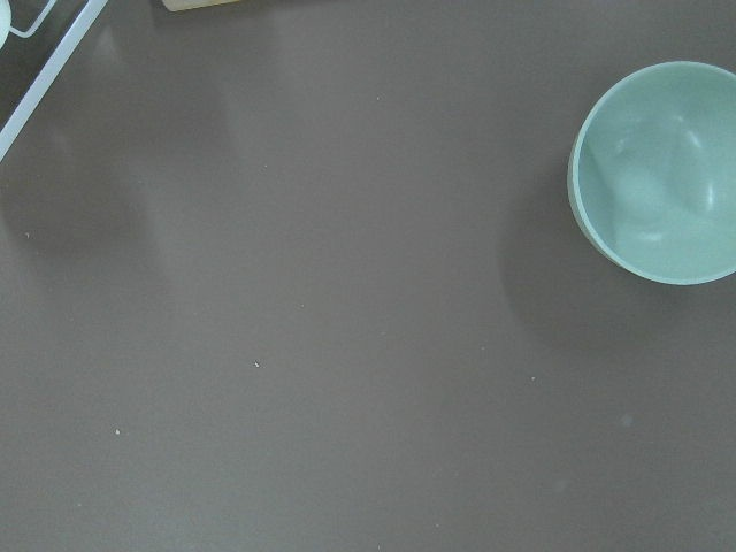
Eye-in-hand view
Range to the spot at x=354, y=175, in cm? Digits only.
Answer: 37.2
What depth does the camera see the spot at x=86, y=105 at, in cm? Digits only.
Answer: 37.0
How much distance lies between the spot at x=441, y=211 and the spot at x=86, y=105, point to point, in cm? Digits only.
Answer: 25.6
